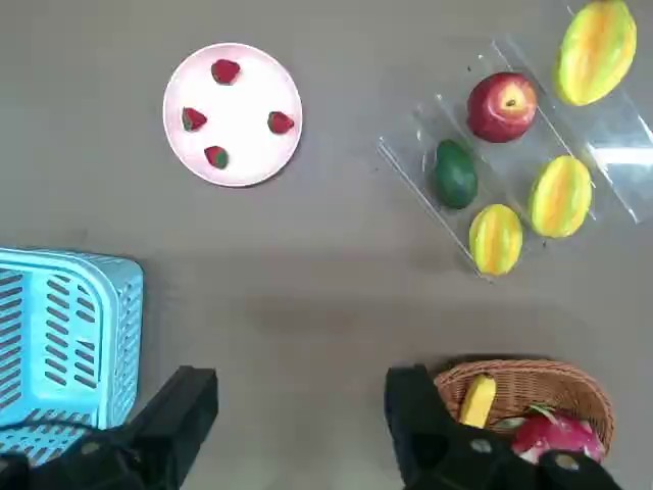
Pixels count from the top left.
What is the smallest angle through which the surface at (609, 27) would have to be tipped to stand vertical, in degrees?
67°
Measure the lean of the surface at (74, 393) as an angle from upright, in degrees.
74°
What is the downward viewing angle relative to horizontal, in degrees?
80°
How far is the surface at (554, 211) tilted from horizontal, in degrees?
31°
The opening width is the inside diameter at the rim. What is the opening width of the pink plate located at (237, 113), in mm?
182 mm
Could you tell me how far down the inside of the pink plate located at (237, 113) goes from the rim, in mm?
13 mm
